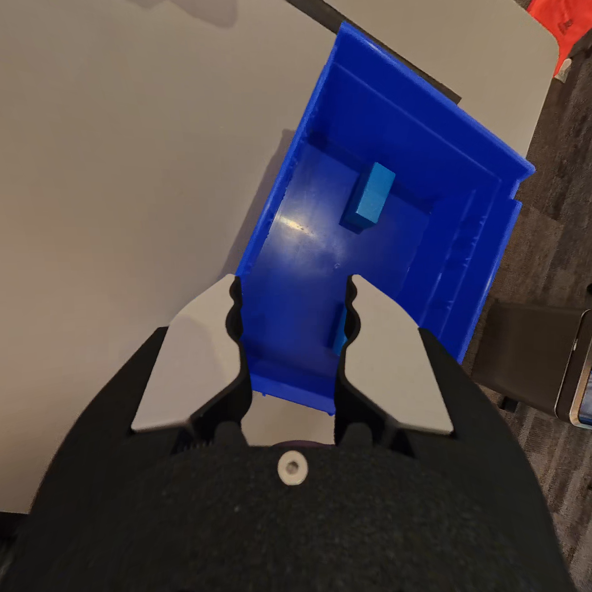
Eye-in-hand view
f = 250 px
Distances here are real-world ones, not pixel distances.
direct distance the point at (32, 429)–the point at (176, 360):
11 in
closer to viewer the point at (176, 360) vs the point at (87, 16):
the point at (176, 360)
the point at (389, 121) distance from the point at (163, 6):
10 in
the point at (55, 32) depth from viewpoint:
9 in
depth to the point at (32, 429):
9 in
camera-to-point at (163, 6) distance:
9 in
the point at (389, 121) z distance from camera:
9 in
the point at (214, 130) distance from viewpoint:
10 in
